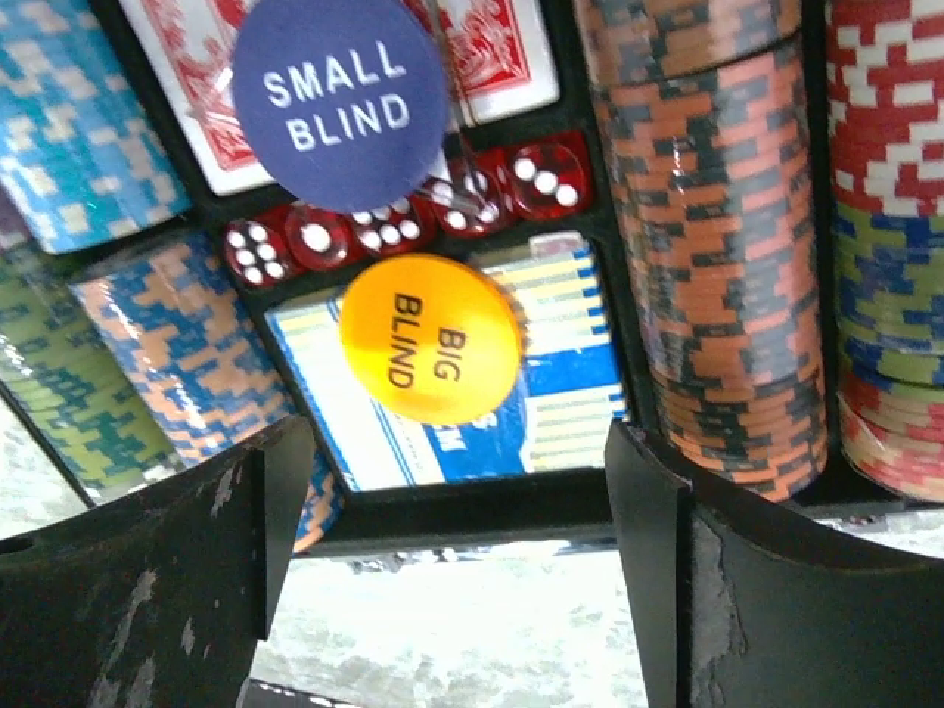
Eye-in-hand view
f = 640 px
camera depth of the red dice seen at (322,242) ... 16.1 centimetres
the red die seen at (547,168) width (real) ... 1.8 centimetres
the yellow disc seen at (431,325) width estimate ... 4.8 centimetres
